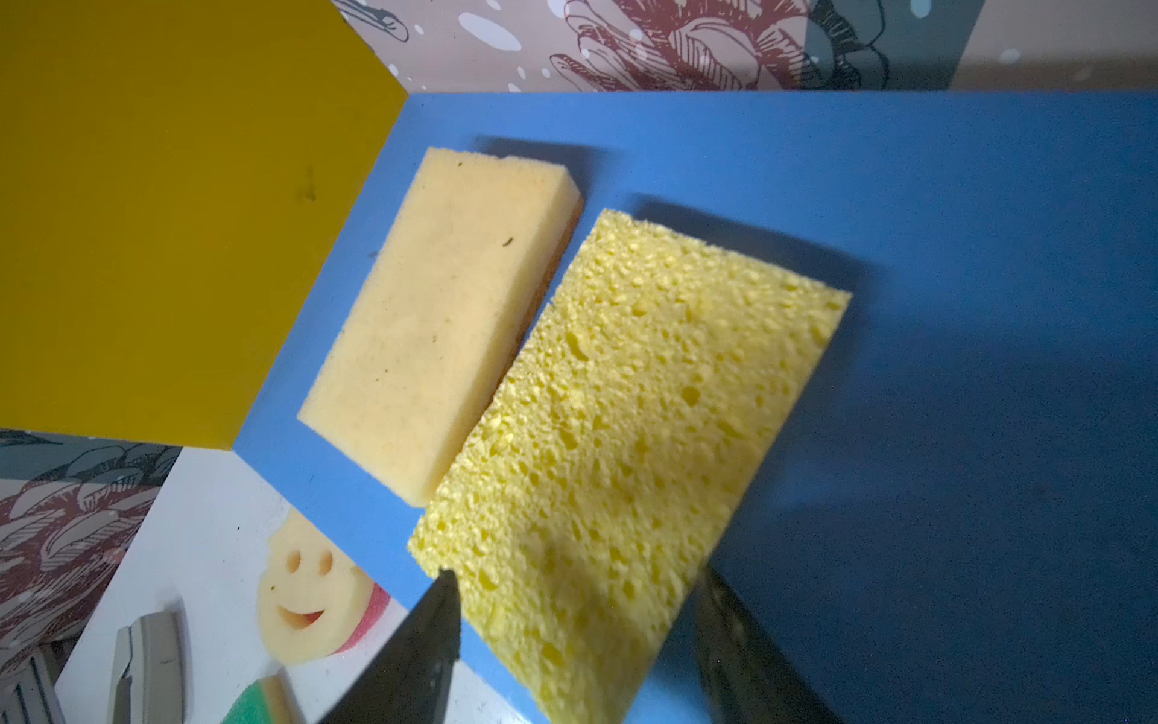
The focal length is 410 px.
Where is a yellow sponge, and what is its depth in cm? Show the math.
Location: (597, 481)
Endpoints: (500, 658), (723, 250)
Size in the image = √((723 - 500)² + (658 - 250)²) = 465 px
Physical size ≈ 11.6 cm
Distance from the camera = focal length × physical size / size in the image = 410 × 11.6 / 465 = 10.2 cm
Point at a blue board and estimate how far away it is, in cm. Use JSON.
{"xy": [938, 551], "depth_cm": 9.0}
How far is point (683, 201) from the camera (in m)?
0.141
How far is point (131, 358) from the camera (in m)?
0.163
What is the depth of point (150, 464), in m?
0.505
